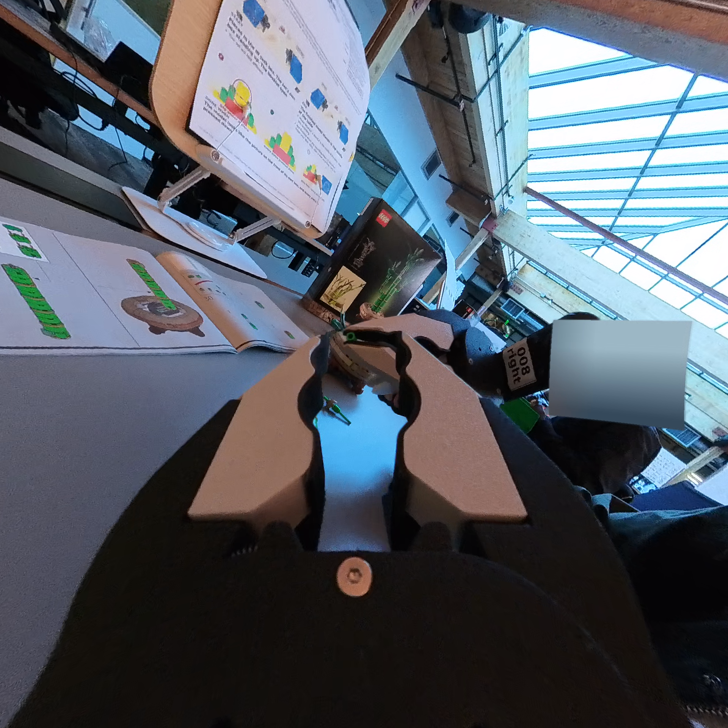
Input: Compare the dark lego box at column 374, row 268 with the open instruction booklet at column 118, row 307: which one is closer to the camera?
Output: open instruction booklet
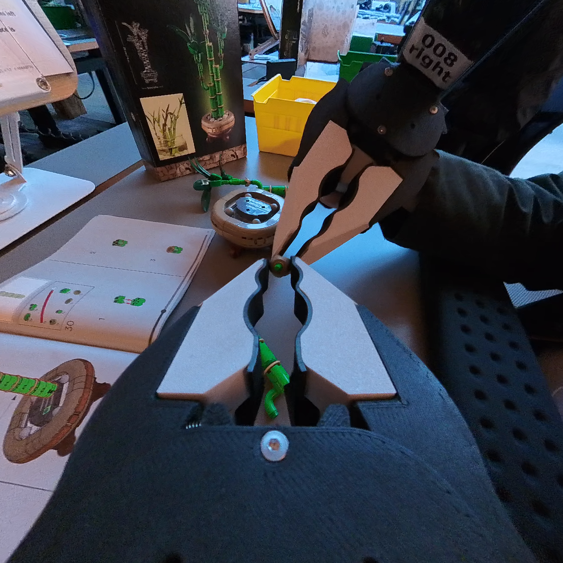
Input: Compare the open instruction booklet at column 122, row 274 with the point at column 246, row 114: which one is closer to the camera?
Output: open instruction booklet at column 122, row 274
